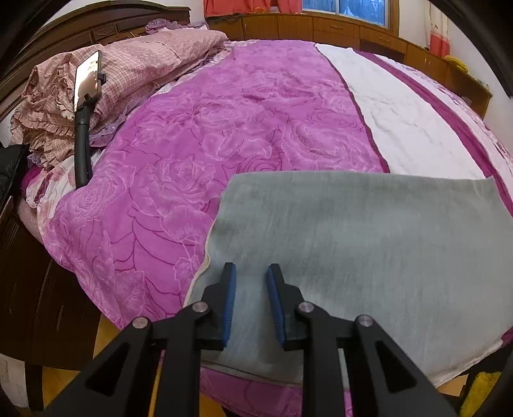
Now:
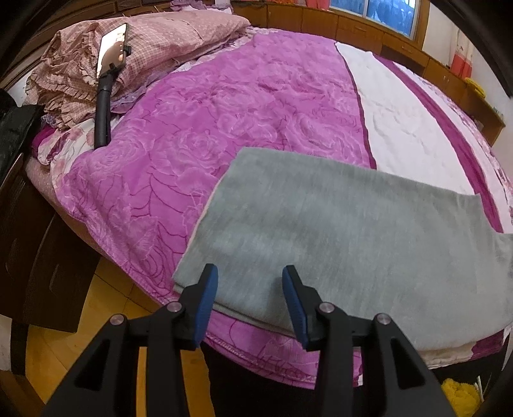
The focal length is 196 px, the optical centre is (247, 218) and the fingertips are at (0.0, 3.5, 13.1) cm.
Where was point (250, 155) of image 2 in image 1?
[243, 185]
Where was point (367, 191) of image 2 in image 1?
[386, 203]
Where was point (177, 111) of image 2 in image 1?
[158, 137]
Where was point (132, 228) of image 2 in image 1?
[118, 284]
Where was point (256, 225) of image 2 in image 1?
[259, 275]
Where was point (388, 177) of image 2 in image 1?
[406, 181]
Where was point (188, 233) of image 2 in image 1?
[182, 289]
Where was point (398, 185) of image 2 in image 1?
[417, 187]
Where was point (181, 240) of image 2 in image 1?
[174, 299]
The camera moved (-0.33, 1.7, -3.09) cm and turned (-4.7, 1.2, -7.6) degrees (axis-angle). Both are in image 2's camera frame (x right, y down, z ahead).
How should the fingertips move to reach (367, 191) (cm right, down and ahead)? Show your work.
Same point in image 1: (386, 203)
Lens distortion: too large to triangulate
Depth ≈ 15.6 cm
Right of the camera ≈ 11.1 cm
Down from the camera ≈ -2.5 cm
Offset = (right, down, depth) - fingertips = (11.1, -2.5, 15.6) - (0.0, 3.5, 13.1) = (11.1, -6.0, 2.5) cm
If I closed now, would that point be between the fingertips? no
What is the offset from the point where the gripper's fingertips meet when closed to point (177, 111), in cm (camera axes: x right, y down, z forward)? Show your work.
Same point in image 1: (158, 137)
Lens distortion: too large to triangulate
Depth ≈ 24.1 cm
Right of the camera ≈ -10.2 cm
Down from the camera ≈ -15.6 cm
Offset = (right, down, depth) - fingertips = (-10.2, -15.6, 24.1) - (0.0, 3.5, 13.1) = (-10.2, -19.1, 11.0) cm
If I closed now, would that point be between the fingertips? no
